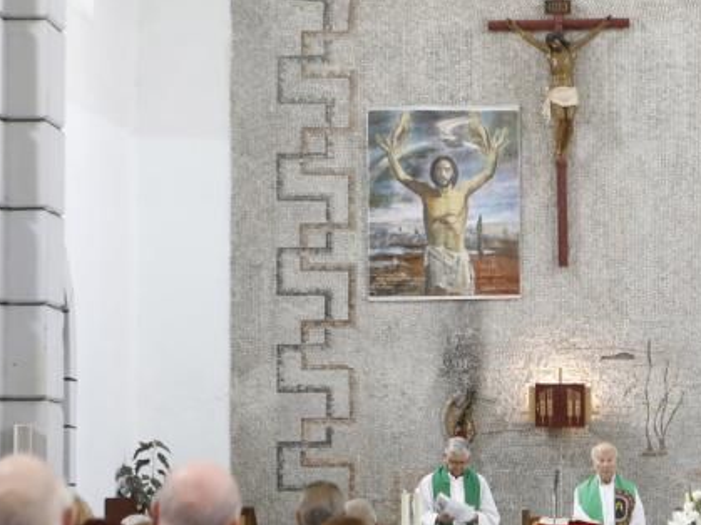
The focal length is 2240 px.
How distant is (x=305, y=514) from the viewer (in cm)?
806

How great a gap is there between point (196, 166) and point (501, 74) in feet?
8.34

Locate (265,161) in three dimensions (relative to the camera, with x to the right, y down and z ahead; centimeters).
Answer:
(-68, -81, 1800)

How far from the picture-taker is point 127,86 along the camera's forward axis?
1786 cm

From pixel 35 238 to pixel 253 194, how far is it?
256 inches

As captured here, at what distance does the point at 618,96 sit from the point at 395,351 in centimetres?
272

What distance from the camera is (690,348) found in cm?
1751

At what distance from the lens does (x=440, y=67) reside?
18.0 metres

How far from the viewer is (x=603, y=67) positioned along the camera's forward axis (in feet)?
58.7

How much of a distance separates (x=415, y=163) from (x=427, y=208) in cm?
38

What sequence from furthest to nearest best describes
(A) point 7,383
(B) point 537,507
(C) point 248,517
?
(B) point 537,507 → (C) point 248,517 → (A) point 7,383

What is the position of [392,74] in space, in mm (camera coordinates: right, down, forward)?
(336, -1506, 17979)

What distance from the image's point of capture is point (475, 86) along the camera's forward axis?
17.9 metres

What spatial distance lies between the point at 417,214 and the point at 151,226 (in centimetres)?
212

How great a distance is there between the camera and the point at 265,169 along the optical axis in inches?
708

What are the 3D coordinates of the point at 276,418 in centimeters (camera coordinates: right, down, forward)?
(-58, 123, 1772)

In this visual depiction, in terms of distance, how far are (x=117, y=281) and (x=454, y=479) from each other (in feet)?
11.9

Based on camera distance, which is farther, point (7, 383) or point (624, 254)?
point (624, 254)

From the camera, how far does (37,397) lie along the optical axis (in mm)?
11469

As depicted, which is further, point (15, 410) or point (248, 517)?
point (248, 517)

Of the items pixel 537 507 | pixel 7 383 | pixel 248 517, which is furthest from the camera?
pixel 537 507

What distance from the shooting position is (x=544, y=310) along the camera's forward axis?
1770cm

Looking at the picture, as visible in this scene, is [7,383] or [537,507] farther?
[537,507]
